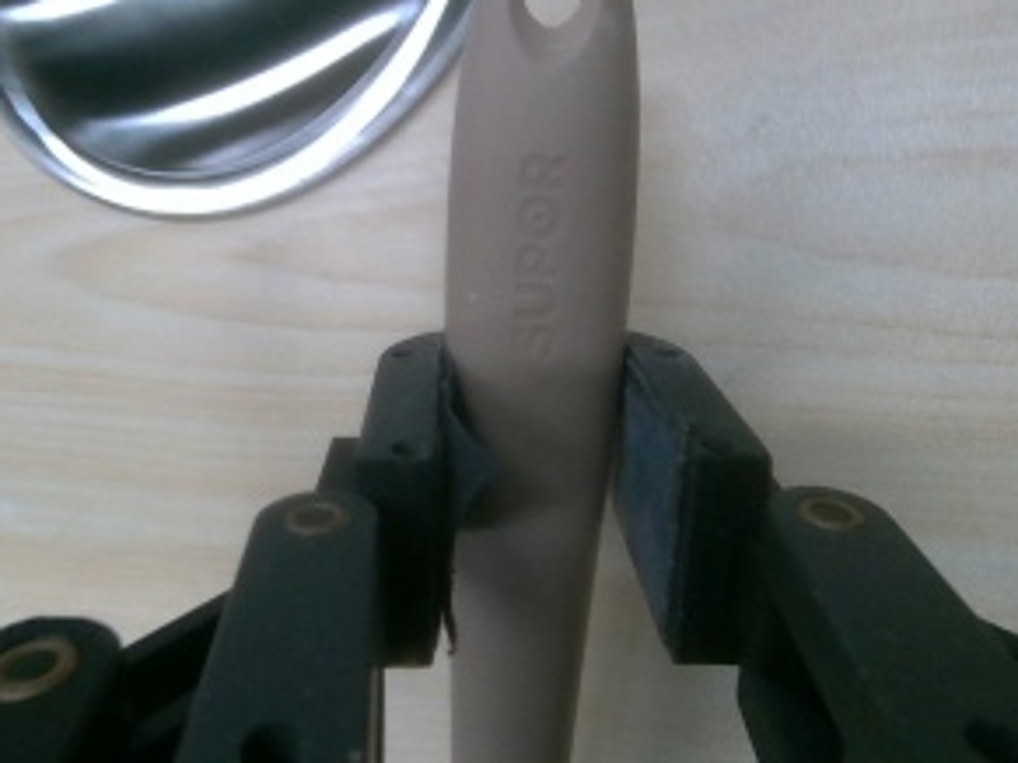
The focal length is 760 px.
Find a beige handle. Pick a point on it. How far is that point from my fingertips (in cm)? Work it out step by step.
Where the fingertips would meet: pixel (516, 401), depth ≈ 11.2 cm
Beige handle: pixel (543, 190), depth ≈ 8.7 cm
Ahead = object depth - fingertip depth = 8.7 - 11.2 = -2.5 cm
Right of the fingertips ≈ 0.1 cm
Down from the fingertips ≈ -2.6 cm
Straight-line distance = sqrt(ahead^2 + right^2 + down^2) = sqrt((-2.5)^2 + 0.1^2 + (-2.6)^2) = 3.6 cm
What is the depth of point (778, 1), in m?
0.126
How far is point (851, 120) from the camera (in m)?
0.123
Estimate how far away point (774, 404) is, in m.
0.130
